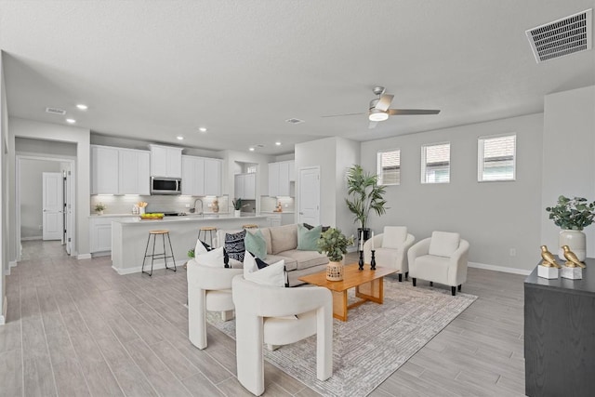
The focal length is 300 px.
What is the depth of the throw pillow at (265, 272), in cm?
219.9
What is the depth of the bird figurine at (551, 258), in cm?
209.0
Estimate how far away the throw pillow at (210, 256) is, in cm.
281.4
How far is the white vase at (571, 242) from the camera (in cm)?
255.7
